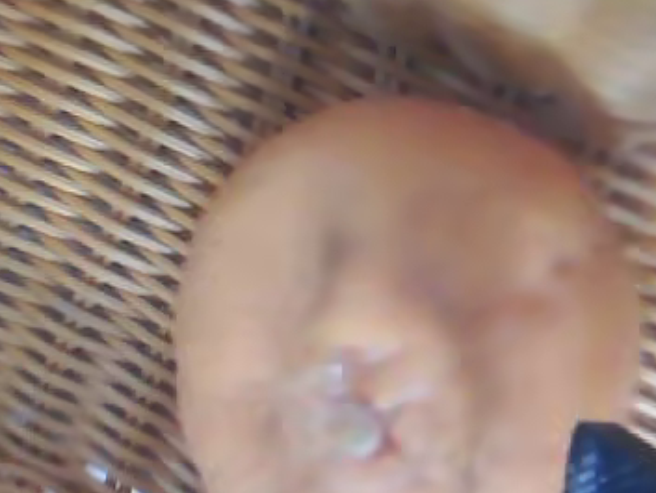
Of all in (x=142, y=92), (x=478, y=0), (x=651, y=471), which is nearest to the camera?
(x=651, y=471)

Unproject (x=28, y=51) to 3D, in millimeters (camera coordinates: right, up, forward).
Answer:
(-62, 41, 194)

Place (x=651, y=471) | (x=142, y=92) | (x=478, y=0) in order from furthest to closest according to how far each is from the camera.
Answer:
(x=142, y=92) > (x=478, y=0) > (x=651, y=471)

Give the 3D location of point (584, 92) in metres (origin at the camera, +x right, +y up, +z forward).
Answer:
(0.042, 0.025, 0.163)

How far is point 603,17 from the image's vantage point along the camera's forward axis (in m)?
0.13

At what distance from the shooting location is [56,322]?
0.20 meters

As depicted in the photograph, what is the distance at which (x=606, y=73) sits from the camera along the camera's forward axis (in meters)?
0.15

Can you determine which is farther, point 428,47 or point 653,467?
point 428,47

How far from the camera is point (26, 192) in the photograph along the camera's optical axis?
0.652ft

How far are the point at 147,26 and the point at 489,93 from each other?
0.07m

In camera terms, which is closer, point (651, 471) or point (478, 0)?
point (651, 471)

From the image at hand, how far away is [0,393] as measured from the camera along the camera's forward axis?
20.9cm

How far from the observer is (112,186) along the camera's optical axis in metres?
0.20

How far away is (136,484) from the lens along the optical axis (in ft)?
0.68

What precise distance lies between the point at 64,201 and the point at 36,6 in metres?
0.04

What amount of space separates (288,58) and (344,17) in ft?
0.04

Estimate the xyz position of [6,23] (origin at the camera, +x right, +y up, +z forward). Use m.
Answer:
(-0.067, 0.047, 0.193)

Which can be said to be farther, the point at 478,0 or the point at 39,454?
the point at 39,454

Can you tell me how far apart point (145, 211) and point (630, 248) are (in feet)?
0.31

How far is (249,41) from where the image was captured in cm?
18.7

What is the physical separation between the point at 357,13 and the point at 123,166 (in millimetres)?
58

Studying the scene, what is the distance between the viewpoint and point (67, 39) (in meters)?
0.19

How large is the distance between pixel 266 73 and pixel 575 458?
0.319ft
